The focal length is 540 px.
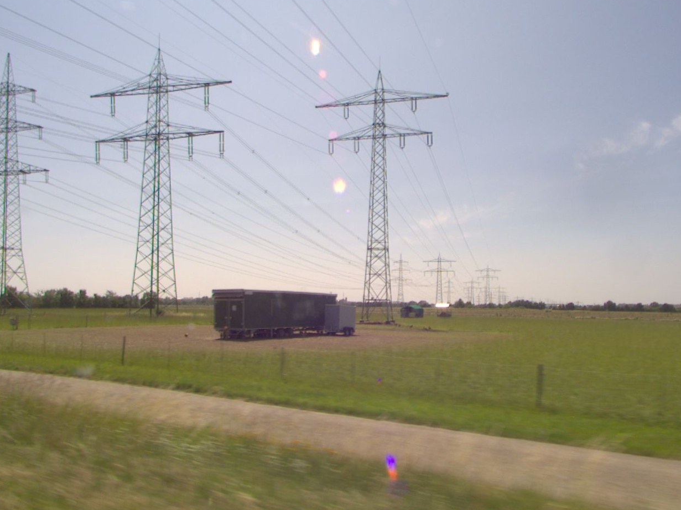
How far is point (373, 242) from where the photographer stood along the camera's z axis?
239 ft

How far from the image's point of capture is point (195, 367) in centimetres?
1929

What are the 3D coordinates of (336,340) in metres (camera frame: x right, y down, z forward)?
(-0.28, 5.84, 38.33)

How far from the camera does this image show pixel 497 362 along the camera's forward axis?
861 inches

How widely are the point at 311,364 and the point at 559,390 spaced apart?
893cm

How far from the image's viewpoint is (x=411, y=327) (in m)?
60.5

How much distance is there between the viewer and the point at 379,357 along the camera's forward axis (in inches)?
937

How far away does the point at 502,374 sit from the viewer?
18645 mm

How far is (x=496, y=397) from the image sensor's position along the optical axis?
1368cm

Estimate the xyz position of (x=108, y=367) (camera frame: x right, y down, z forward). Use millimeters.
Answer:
(-8445, 3934, 19870)

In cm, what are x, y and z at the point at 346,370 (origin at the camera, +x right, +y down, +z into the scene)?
(19, 359, 1738)

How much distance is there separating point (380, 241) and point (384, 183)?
7237 mm

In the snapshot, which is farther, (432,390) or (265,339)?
(265,339)

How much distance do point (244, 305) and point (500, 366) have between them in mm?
22032

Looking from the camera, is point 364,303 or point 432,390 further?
point 364,303

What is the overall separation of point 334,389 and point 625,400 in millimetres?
7855

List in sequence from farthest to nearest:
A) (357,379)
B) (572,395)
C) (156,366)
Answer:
(156,366)
(357,379)
(572,395)

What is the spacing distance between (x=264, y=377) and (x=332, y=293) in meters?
30.9

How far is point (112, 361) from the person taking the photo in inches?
840

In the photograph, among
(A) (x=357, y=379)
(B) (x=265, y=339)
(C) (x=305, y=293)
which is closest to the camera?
(A) (x=357, y=379)

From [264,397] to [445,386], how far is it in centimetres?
569

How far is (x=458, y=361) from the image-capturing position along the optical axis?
2193 cm
